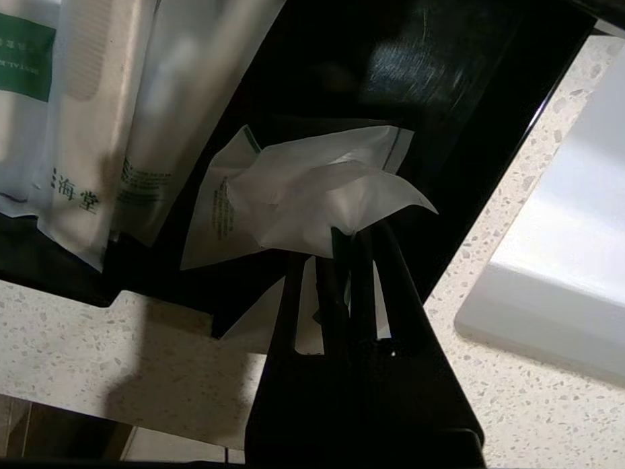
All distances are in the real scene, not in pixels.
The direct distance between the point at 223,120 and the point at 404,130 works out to 2.9 inches.
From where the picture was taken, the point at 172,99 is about 6.3 inches away.
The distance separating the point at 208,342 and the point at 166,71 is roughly 5.8 inches.
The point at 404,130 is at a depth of 7.2 inches.
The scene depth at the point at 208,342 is 9.6 inches.
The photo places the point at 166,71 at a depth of 6.1 inches.
